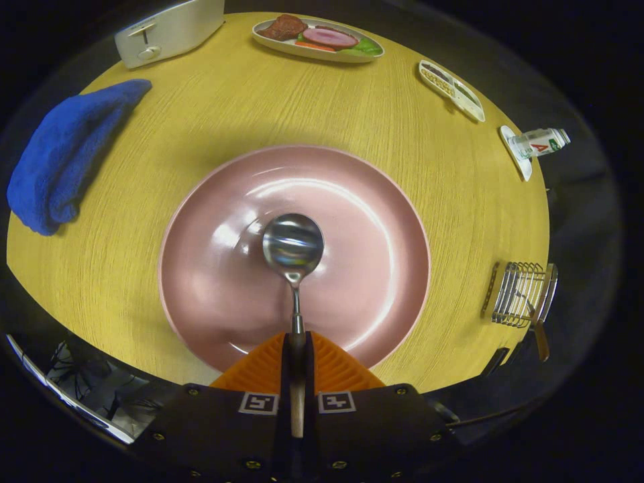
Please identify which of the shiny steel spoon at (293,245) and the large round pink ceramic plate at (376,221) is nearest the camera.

The shiny steel spoon is closer.

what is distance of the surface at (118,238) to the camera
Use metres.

0.133 m.

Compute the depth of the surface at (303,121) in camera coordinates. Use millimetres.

189 mm from the camera.

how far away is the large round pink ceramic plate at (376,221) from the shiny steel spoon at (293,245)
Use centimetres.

Roughly 8.4 cm.

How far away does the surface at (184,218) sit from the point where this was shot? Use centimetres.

The depth is 12.8 cm.

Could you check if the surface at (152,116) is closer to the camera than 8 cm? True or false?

false

